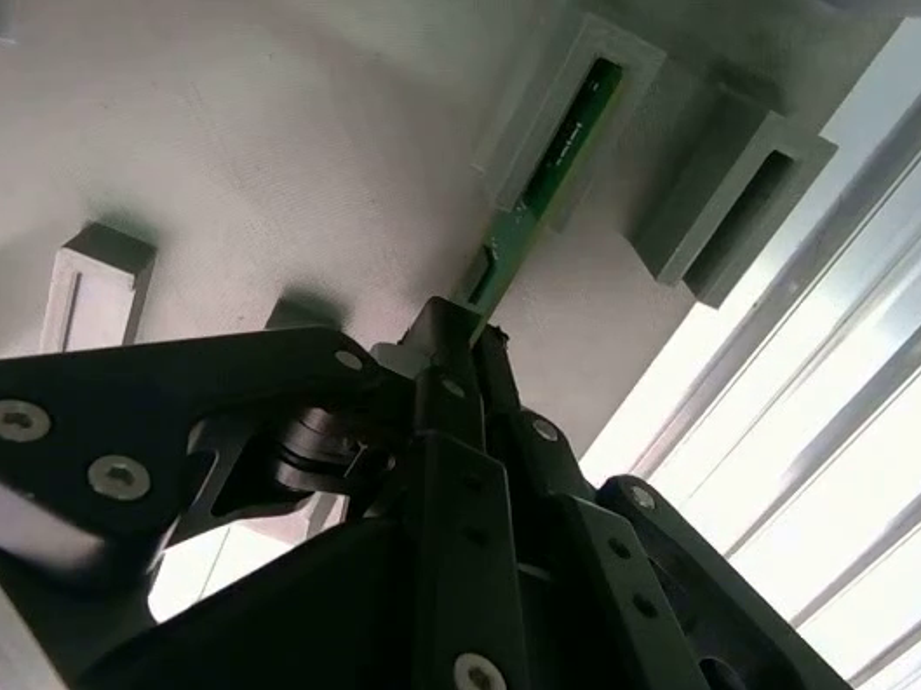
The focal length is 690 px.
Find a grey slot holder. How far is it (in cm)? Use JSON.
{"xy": [752, 164], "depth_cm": 12.5}
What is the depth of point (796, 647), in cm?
9.4
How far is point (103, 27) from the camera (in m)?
0.135
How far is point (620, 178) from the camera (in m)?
0.147
